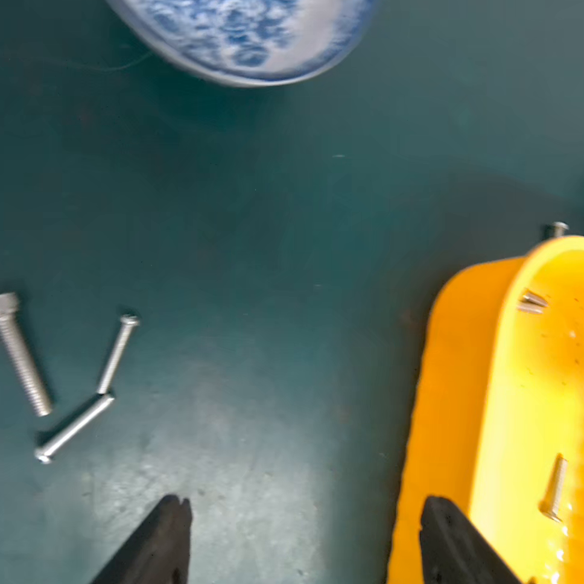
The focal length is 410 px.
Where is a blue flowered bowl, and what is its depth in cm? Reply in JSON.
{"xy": [254, 12], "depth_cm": 18.4}
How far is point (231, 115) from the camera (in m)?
0.192
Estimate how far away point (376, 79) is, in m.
0.220
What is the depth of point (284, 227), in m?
0.202
